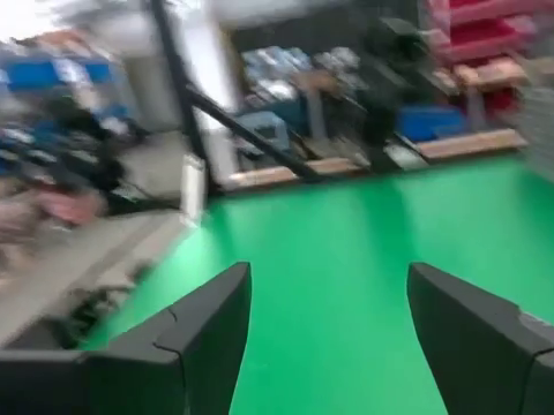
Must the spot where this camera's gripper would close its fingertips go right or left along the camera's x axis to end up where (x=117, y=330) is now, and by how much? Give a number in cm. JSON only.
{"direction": "left", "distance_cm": 19.2}

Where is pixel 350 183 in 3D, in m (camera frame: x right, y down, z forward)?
(0.142, -0.045, 0.714)

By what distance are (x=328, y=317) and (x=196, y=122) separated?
53.3 centimetres

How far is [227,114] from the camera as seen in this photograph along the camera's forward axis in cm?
76.5

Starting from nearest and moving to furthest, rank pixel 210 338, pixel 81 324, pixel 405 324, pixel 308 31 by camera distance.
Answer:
pixel 210 338, pixel 405 324, pixel 81 324, pixel 308 31

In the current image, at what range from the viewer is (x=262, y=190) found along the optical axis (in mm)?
788

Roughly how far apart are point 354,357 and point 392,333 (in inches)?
1.67

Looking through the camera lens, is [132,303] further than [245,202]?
No

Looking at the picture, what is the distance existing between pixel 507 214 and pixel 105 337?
1.667 feet

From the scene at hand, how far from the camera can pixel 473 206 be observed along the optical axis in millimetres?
514

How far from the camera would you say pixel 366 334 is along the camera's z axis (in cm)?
32.8

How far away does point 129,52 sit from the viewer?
4.217 m

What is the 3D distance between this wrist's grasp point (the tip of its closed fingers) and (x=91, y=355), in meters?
0.080

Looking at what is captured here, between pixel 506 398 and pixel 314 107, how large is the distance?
2845mm

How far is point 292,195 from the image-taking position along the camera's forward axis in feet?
2.355

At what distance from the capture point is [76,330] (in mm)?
404

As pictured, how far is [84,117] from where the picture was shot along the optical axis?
32.27 inches

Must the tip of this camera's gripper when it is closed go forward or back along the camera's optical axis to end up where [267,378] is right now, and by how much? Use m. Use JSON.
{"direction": "forward", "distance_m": 0.199}

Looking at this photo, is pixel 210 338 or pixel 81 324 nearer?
pixel 210 338

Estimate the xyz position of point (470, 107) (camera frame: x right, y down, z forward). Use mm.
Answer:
(1625, -838, 3050)

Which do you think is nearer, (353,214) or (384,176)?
(353,214)

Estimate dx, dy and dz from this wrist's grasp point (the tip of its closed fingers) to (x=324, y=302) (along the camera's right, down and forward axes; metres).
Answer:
(0.034, 0.080, 0.277)

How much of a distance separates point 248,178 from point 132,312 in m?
0.451

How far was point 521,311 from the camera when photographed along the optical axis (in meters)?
0.072

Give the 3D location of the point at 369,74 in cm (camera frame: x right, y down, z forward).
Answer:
(13.8, -19.7, 54.7)

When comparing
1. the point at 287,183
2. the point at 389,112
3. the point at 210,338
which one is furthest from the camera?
the point at 287,183

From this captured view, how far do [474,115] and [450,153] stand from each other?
2748mm
